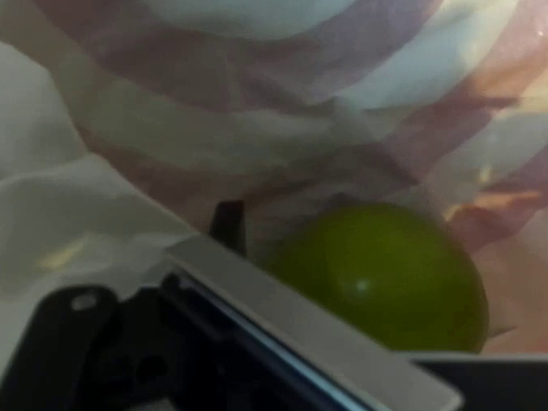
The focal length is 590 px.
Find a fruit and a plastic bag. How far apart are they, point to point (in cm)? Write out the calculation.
Fruit: at (373, 263), depth: about 16.7 cm
Plastic bag: at (423, 25), depth: about 17.8 cm
Gap in the image plane: about 7.1 cm
Depth gap = 17.8 - 16.7 = 1.1 cm
Straight-line distance = sqrt(gap in the image plane^2 + depth gap^2) = sqrt(7.1^2 + 1.1^2) = 7.2 cm
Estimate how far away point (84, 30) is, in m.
0.17
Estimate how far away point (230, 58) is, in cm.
17.7
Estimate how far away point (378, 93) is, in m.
0.19
